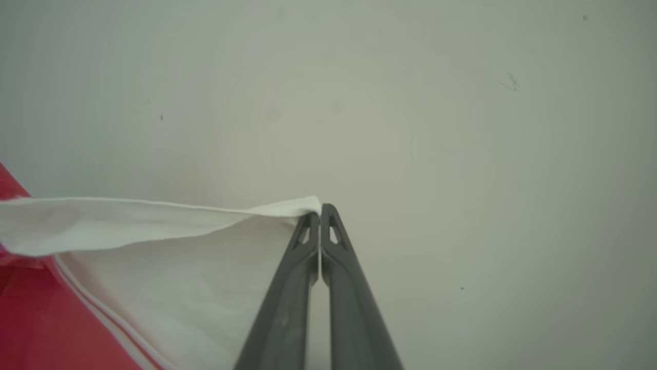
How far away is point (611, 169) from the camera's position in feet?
1.076

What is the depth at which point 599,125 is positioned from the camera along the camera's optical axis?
0.318 meters

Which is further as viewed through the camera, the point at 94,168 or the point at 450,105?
the point at 94,168

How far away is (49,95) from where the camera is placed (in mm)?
401

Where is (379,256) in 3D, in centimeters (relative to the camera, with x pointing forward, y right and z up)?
(40.2, 8.1, -11.5)

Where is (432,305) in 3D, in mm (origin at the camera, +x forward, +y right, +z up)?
(414, 172, -201)

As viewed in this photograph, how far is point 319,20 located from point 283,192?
0.243m

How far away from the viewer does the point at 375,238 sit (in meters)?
0.394

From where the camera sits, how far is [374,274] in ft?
1.350

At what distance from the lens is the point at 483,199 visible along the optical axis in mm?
360

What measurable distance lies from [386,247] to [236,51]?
1.189 ft

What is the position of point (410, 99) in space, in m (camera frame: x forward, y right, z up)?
(0.338, 0.110, 0.112)

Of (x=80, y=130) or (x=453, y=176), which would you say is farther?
(x=80, y=130)

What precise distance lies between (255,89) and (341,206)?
21.1 cm

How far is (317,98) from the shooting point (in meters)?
0.352

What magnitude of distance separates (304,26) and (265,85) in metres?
0.092

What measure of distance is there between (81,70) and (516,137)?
0.659 m

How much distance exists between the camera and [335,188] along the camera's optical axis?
381 millimetres

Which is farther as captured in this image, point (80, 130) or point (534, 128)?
point (80, 130)

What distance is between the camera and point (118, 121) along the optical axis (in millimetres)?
396

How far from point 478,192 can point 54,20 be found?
27.80 inches
